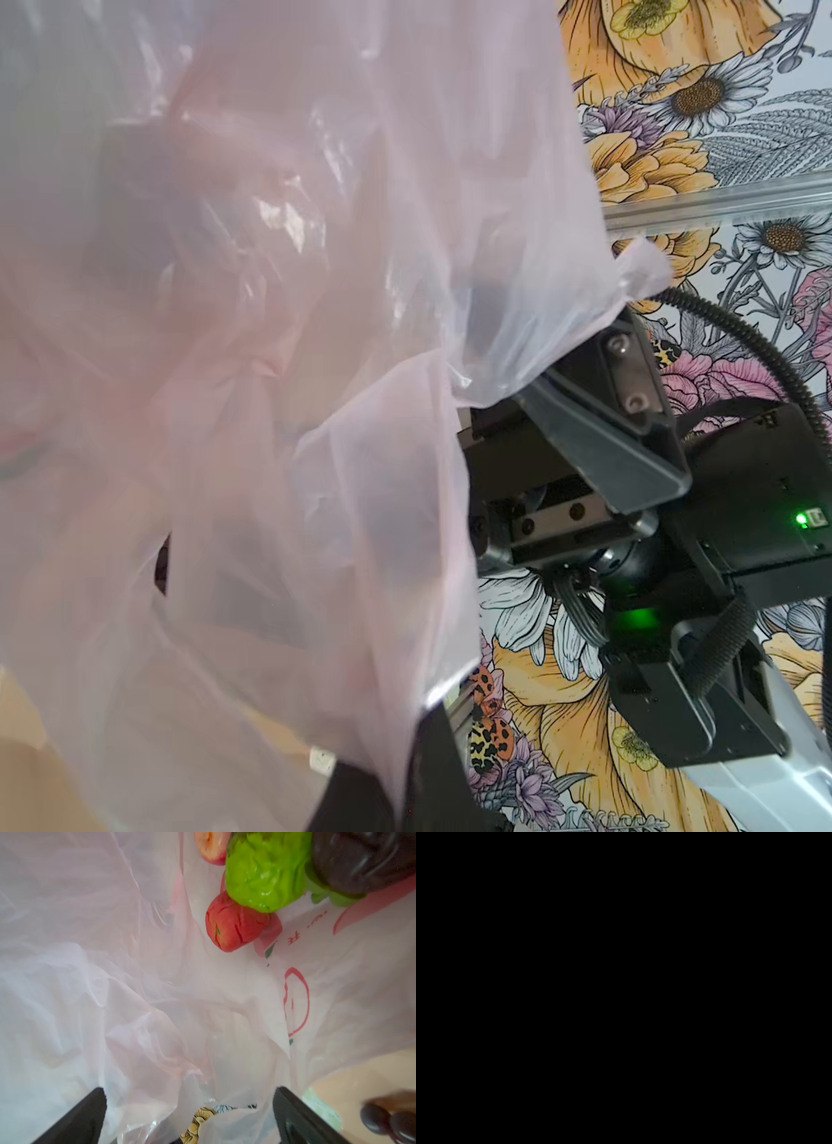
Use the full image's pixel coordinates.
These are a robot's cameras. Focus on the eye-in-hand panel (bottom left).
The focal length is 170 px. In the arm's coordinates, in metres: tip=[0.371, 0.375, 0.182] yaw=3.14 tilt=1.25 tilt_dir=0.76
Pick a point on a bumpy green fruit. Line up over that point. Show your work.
Bumpy green fruit: at (266, 872)
Going straight down, the gripper lands at: (351, 1004)
Gap right in the image ≈ -0.102 m
Gap up in the image ≈ 0.021 m
Image right, in the arm's axes = (cos(yaw), sin(yaw)) = (cos(3.14), sin(3.14)) = (-1.000, 0.002)
Image up, in the arm's axes = (-sin(yaw), cos(yaw)) = (-0.002, -1.000)
Move = gap right × image right + gap up × image up = -0.102 × (-1.000, 0.002) + 0.021 × (-0.002, -1.000) = (0.102, -0.021) m
Goal = tip + move = (0.371, 0.375) + (0.102, -0.021) = (0.473, 0.354) m
Length of the move = √(0.102² + (-0.021)²) = 0.104 m
Lined up before moving (within 0.02 m)? 0.104 ≥ 0.02, so no
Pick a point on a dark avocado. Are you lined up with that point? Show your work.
Dark avocado: at (377, 861)
Going straight down, the gripper lands at: (351, 1004)
Gap right in the image ≈ -0.051 m, ignoring height (the point only appears right of the landing spot because of the viewpoint)
Gap up in the image ≈ 0.054 m
Image right, in the arm's axes = (cos(yaw), sin(yaw)) = (cos(3.14), sin(3.14)) = (-1.000, 0.002)
Image up, in the arm's axes = (-sin(yaw), cos(yaw)) = (-0.002, -1.000)
Move = gap right × image right + gap up × image up = -0.051 × (-1.000, 0.002) + 0.054 × (-0.002, -1.000) = (0.051, -0.054) m
Goal = tip + move = (0.371, 0.375) + (0.051, -0.054) = (0.422, 0.321) m
Length of the move = √(0.051² + (-0.054)²) = 0.074 m
Lined up (within 0.02 m)? 0.074 ≥ 0.02, so no
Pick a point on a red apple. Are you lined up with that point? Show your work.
Red apple: at (235, 925)
Going straight down, the gripper lands at: (351, 1004)
Gap right in the image ≈ -0.120 m
Gap up in the image ≈ -0.046 m, ignoring height (the point only appears above the landing spot because of the viewpoint)
Image right, in the arm's axes = (cos(yaw), sin(yaw)) = (cos(3.14), sin(3.14)) = (-1.000, 0.002)
Image up, in the arm's axes = (-sin(yaw), cos(yaw)) = (-0.002, -1.000)
Move = gap right × image right + gap up × image up = -0.120 × (-1.000, 0.002) + (-0.046) × (-0.002, -1.000) = (0.120, 0.046) m
Goal = tip + move = (0.371, 0.375) + (0.120, 0.046) = (0.491, 0.421) m
Length of the move = √(0.120² + 0.046²) = 0.129 m
Lined up (within 0.02 m)? 0.129 ≥ 0.02, so no
